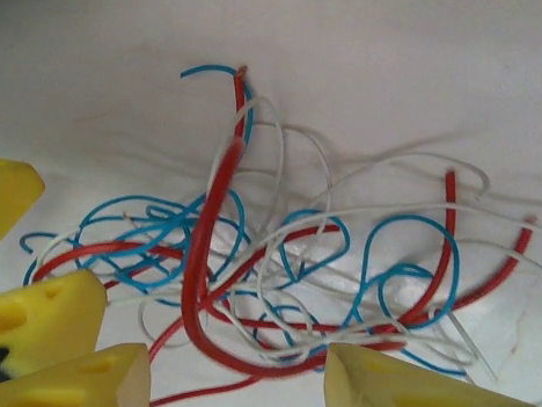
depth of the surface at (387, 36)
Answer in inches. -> 6.2 inches
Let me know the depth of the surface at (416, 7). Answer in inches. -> 6.0 inches
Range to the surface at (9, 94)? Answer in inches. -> 8.3 inches
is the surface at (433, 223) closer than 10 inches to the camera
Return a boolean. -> true
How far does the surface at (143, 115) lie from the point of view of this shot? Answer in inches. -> 7.6 inches
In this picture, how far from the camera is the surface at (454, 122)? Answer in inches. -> 6.3 inches
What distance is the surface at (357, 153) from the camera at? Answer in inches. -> 6.9 inches
